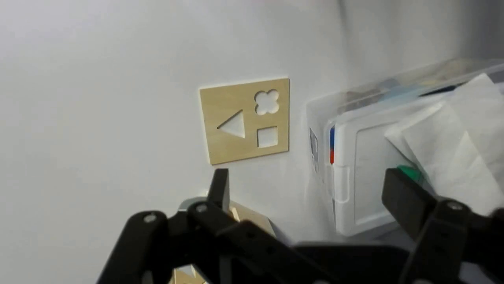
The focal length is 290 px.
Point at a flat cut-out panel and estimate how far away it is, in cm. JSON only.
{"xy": [249, 122], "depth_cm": 44.1}
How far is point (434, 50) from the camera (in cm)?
46.9
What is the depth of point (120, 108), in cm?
38.2
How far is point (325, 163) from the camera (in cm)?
41.5
